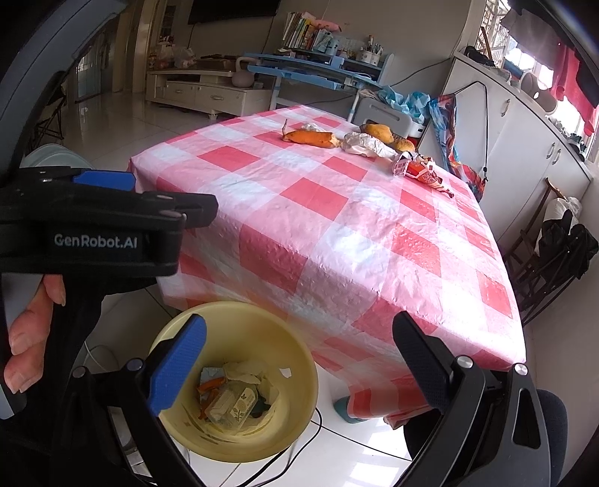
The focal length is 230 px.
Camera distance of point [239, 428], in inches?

The depth is 12.3 inches.

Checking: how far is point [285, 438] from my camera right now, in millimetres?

Depth: 211 millimetres.

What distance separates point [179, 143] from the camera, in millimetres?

I'd estimate 245 millimetres.

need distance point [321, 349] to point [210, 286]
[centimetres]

Roughly 18.2 centimetres.

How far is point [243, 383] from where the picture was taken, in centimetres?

Depth: 39.0 centimetres.

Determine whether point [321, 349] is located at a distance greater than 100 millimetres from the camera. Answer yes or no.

yes

